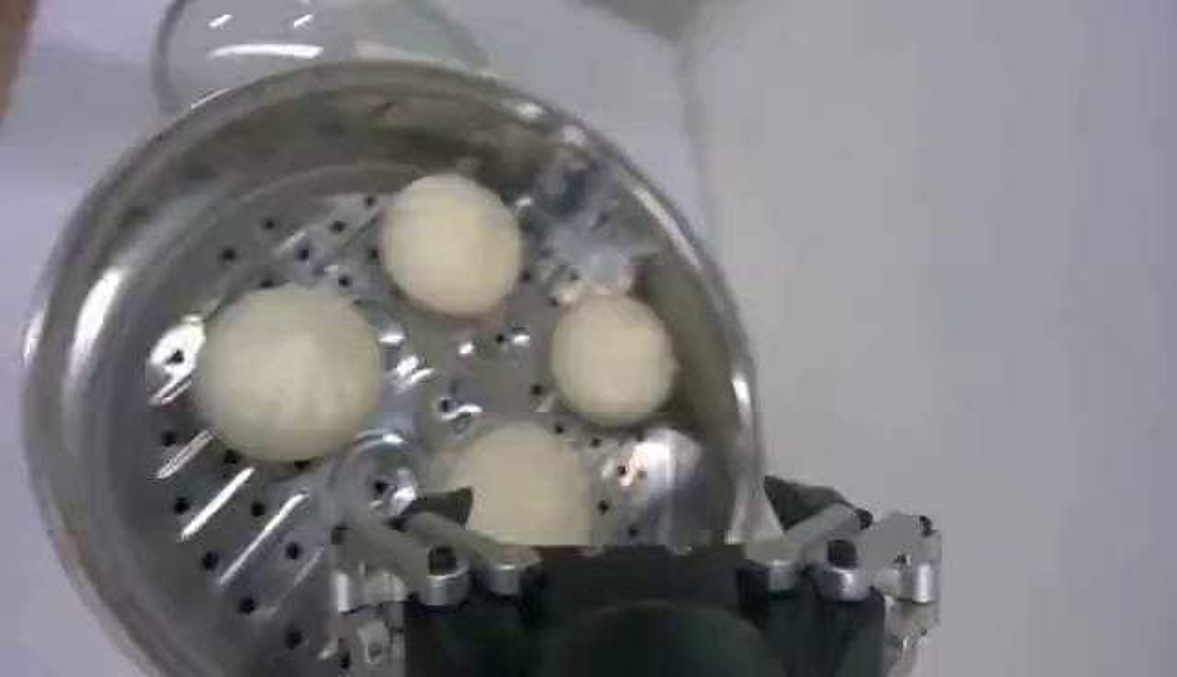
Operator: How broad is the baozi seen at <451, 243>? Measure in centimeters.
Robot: approximately 7 centimeters
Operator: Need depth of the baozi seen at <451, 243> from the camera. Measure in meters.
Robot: approximately 0.30 meters
